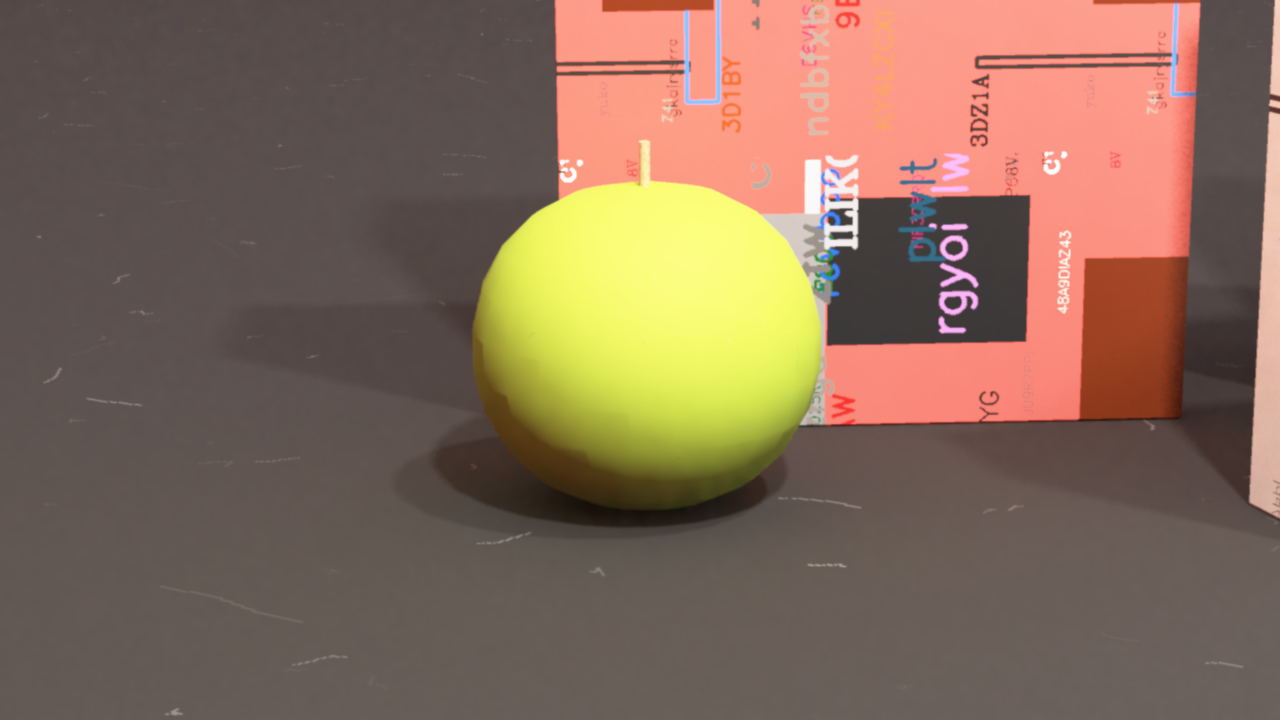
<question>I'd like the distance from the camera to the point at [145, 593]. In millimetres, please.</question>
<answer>approx. 526 mm</answer>
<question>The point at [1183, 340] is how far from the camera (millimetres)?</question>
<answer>approx. 642 mm</answer>
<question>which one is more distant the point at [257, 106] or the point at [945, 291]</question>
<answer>the point at [257, 106]</answer>
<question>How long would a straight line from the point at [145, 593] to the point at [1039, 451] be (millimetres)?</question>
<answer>approx. 226 mm</answer>
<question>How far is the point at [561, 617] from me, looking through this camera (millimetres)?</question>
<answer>approx. 510 mm</answer>
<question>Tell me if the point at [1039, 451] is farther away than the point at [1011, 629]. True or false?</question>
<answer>true</answer>
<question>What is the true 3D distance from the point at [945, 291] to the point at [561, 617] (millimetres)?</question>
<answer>approx. 173 mm</answer>
